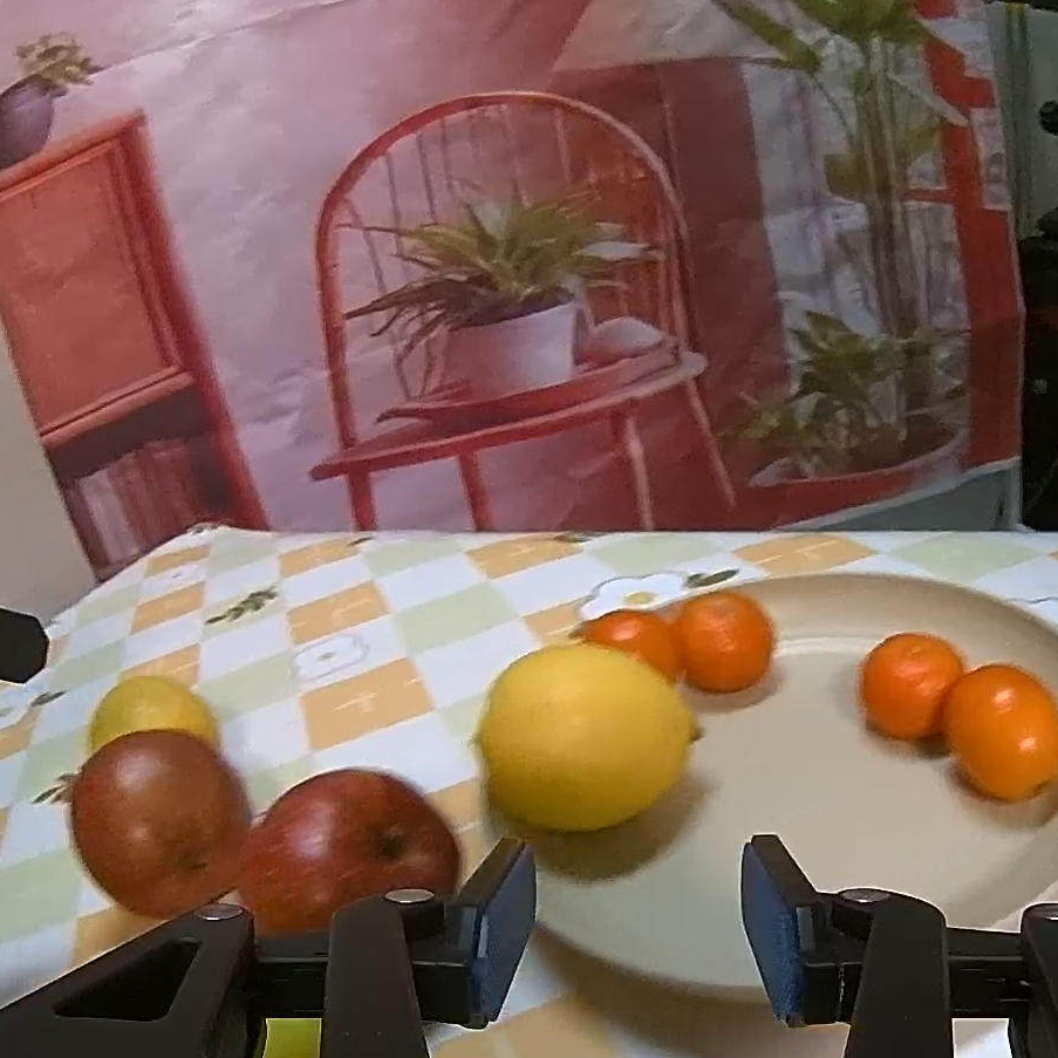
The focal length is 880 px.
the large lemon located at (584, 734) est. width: 6.1 centimetres
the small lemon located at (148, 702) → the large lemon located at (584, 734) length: 18.7 centimetres
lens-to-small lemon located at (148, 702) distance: 30.4 centimetres
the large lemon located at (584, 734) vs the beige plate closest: the large lemon
